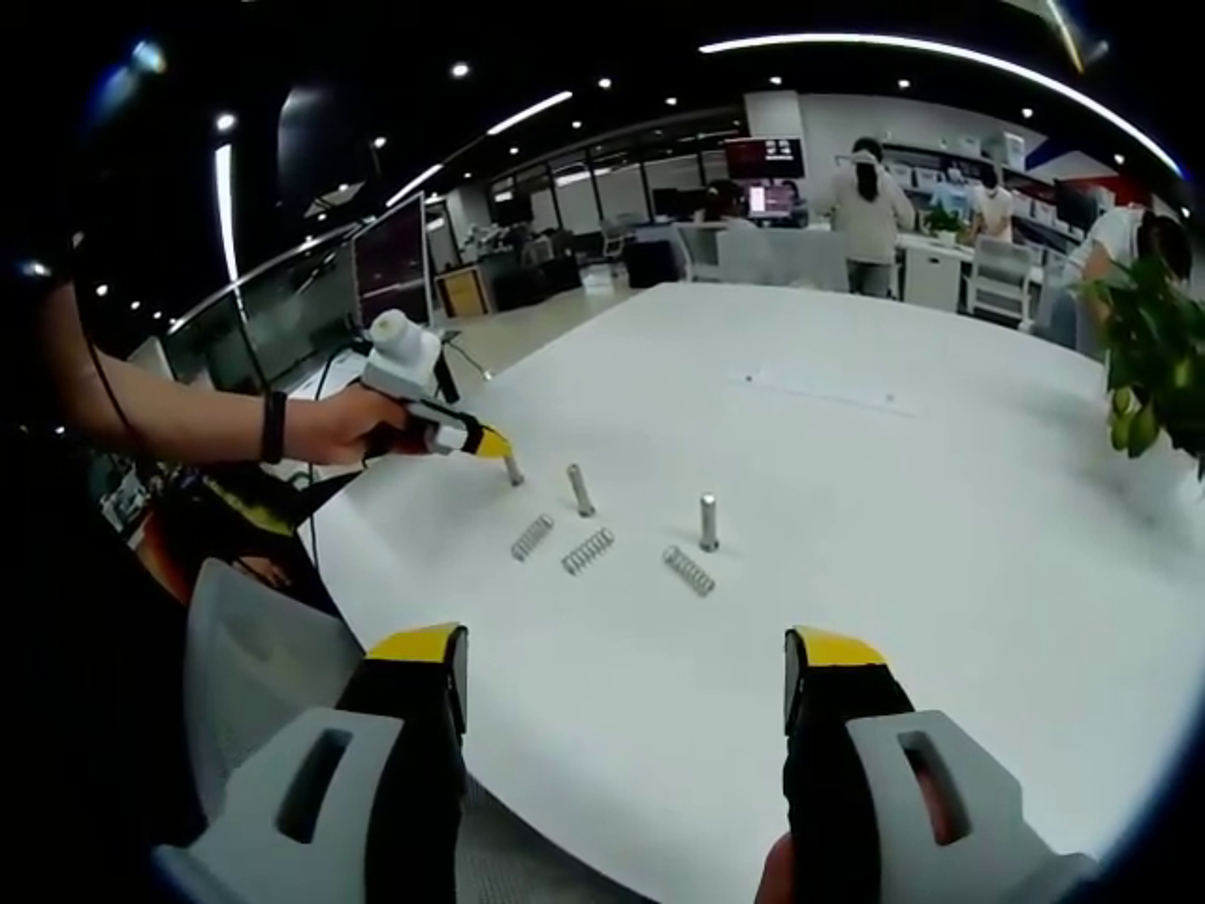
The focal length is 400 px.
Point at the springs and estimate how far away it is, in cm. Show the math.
Location: (588, 552)
Edge pixels: (564, 570), (611, 532)
Apparent span = √((611 − 564)² + (570 − 532)²) = 60 px
Physical span ≈ 5.7 cm
Depth = focal length × physical span ÷ apparent span = 400 × 5.7 ÷ 60 = 38.0 cm
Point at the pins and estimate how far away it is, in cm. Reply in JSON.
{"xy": [580, 490], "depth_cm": 38.2}
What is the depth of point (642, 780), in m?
0.191
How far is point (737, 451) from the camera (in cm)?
44.0
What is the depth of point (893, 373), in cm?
52.2
